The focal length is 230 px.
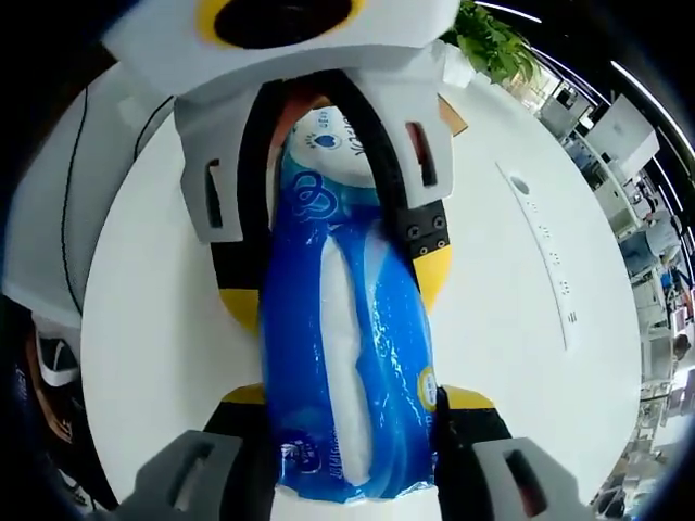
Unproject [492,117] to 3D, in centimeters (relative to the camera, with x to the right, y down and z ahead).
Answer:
(32.3, -39.1, 37.5)

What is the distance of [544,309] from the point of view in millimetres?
194

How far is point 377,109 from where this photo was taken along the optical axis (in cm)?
6.1

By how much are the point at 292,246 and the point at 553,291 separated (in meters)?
0.292

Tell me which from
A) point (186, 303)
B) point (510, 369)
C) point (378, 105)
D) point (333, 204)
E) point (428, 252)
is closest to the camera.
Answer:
point (378, 105)

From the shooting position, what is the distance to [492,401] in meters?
0.151

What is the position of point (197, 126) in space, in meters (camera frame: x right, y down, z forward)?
(-0.057, -0.055, 0.052)

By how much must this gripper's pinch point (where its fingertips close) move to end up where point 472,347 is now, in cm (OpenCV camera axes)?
(8.3, 0.0, 3.8)

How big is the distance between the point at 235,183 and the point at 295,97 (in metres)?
0.044

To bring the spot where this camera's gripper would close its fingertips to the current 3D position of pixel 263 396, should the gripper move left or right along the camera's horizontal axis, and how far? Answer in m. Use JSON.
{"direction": "left", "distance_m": 0.051}

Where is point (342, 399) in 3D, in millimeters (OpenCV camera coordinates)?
(-5, 41, 71)

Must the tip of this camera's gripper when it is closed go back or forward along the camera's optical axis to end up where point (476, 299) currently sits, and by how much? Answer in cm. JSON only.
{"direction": "forward", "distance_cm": 5.4}

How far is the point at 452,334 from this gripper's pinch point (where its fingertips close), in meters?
0.075

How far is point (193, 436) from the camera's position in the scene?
4.9 centimetres

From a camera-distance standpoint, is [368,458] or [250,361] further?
[250,361]

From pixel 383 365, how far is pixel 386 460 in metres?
0.036

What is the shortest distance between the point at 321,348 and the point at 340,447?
0.037 metres

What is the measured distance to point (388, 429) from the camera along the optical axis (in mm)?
66

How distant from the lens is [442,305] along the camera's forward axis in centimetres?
17.4

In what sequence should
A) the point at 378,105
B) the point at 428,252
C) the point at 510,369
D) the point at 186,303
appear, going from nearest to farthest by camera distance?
the point at 378,105, the point at 428,252, the point at 186,303, the point at 510,369

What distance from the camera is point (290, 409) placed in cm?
6.9

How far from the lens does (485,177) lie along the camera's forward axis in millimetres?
254

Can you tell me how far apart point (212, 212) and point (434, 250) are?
9.5 cm

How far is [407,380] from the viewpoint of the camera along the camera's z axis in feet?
0.253

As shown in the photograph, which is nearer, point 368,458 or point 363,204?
point 368,458

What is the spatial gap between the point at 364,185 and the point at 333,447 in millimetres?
128

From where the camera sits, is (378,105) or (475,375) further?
(475,375)
